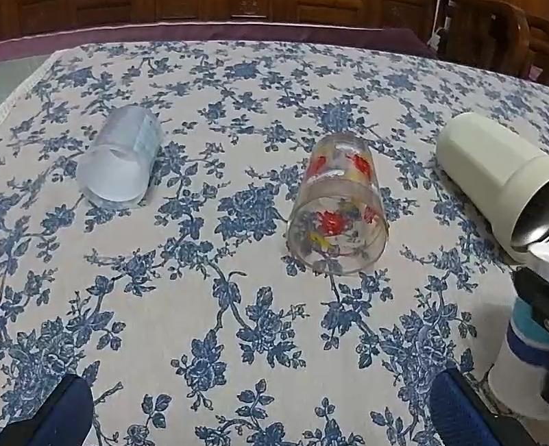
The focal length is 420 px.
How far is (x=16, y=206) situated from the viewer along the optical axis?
31.6cm

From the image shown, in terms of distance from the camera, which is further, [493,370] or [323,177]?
[323,177]

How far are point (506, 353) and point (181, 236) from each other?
0.763 feet

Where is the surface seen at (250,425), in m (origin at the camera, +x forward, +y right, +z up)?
(0.201, -0.012, -0.105)

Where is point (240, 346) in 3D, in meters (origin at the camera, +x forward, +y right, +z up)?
(0.238, -0.019, -0.072)

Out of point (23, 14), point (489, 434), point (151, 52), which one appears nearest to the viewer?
point (489, 434)

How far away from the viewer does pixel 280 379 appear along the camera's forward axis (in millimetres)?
224

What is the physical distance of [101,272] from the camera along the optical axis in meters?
0.27

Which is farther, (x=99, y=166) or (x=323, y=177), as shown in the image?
(x=99, y=166)

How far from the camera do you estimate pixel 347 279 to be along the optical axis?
28.5cm

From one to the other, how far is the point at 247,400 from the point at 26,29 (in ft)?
4.76

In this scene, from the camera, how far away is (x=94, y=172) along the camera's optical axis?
316 mm

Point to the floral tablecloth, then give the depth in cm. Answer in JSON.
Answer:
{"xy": [195, 407], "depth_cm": 20.6}

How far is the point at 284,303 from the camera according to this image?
26.4 cm

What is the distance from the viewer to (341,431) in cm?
20.3

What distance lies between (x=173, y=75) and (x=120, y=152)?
0.909ft

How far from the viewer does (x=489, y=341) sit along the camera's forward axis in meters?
0.25

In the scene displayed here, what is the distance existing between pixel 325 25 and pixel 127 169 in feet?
3.67
